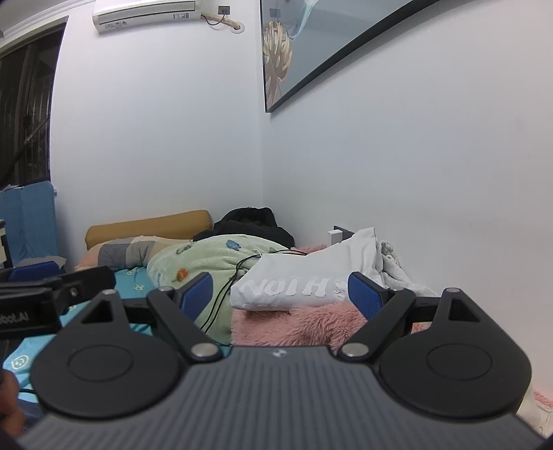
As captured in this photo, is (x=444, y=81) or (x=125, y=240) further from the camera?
(x=125, y=240)

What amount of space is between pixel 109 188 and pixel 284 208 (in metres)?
1.159

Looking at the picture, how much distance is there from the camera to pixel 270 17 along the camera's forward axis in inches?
42.19

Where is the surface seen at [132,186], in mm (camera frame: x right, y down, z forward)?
(-959, -189, 1464)

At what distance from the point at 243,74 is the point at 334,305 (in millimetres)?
1713

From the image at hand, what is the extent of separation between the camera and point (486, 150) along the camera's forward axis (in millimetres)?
309

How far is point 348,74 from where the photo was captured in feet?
2.123

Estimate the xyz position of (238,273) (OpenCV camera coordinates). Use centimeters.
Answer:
(-11.3, 15.5, 67.1)

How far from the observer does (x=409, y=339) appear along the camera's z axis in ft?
0.185

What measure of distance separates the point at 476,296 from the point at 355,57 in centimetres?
65.5

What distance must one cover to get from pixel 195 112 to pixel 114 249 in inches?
39.25

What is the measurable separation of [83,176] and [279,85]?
1.382m

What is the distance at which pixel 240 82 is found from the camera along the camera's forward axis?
1.604 metres

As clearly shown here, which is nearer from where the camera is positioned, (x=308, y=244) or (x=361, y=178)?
(x=361, y=178)

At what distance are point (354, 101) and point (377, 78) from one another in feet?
0.382

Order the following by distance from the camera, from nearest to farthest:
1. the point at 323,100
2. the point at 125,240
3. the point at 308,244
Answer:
the point at 323,100
the point at 308,244
the point at 125,240

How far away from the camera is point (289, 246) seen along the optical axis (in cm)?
115.1

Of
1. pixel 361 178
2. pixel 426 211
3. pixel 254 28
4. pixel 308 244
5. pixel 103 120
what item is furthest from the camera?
pixel 254 28

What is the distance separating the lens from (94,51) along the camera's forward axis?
1.207 m

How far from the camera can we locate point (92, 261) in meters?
1.020

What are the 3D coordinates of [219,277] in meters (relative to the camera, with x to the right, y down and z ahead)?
(-0.163, 0.165, 0.659)

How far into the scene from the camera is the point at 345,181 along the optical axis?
747mm

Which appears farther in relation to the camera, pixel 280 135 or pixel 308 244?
pixel 280 135
